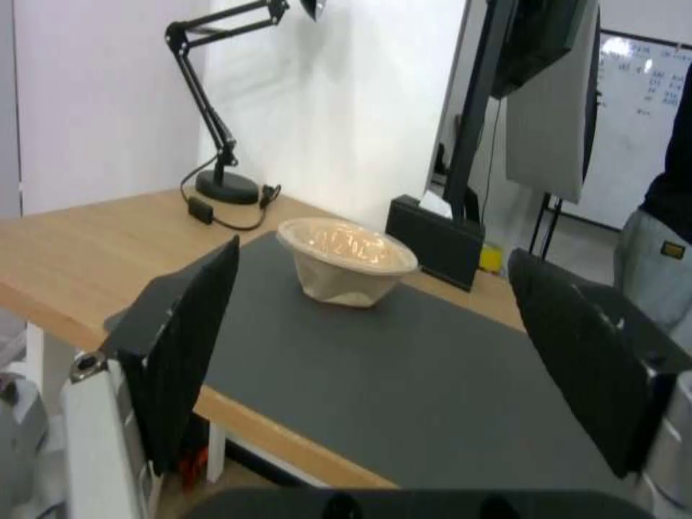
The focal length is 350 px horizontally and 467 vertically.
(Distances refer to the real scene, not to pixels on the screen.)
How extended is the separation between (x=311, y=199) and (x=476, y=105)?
48.3cm

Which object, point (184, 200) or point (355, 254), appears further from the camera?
point (184, 200)

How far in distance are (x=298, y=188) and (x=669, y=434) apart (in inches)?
37.44

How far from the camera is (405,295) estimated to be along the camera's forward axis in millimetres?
620

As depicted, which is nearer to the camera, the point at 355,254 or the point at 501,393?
the point at 501,393

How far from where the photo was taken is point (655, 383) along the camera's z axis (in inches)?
2.92

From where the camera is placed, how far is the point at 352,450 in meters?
0.32

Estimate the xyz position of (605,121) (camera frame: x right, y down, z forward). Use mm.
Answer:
(1763, -690, 2360)

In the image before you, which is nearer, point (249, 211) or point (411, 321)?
point (411, 321)

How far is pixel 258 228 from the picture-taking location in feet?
2.33

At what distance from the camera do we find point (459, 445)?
35.6cm

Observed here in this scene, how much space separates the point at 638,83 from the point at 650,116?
17.6 centimetres

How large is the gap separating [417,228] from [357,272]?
31.0 centimetres

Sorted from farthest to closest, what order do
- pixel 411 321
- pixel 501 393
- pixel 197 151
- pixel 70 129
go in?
pixel 197 151, pixel 70 129, pixel 411 321, pixel 501 393

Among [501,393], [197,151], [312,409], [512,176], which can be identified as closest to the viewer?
[312,409]

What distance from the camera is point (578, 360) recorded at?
0.09m

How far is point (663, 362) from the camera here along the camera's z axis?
0.08m

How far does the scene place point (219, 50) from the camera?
0.99 m

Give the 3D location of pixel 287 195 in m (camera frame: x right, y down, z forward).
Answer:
(-0.163, -0.133, 0.999)

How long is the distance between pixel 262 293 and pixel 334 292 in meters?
0.10

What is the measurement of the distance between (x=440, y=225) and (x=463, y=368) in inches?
11.64

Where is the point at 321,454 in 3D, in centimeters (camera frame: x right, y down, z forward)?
(-2.1, 13.2, 31.4)

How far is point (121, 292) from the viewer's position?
0.43 metres
